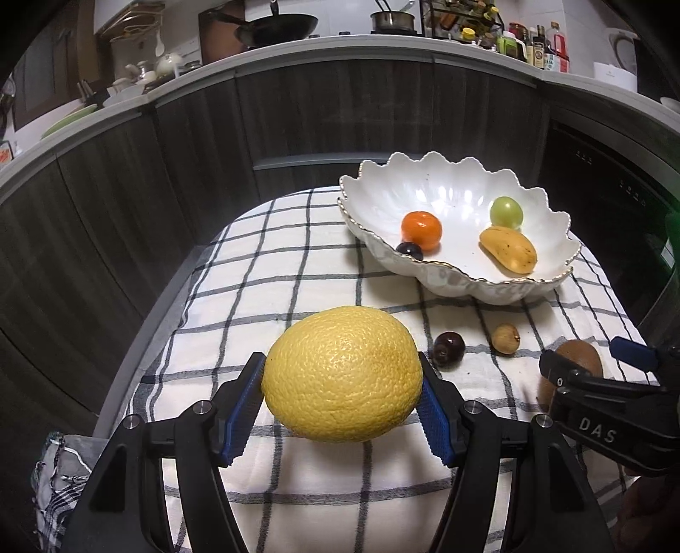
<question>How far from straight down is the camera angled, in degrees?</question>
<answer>48</answer>
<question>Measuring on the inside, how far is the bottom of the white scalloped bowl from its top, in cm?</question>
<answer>6.0</answer>
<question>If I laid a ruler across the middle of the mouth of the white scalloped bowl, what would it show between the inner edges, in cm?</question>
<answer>27.1</answer>
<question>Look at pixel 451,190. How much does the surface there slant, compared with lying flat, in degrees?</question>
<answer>45</answer>
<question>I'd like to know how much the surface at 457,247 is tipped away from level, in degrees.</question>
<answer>2</answer>
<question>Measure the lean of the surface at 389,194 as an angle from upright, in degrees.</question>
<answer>40</answer>
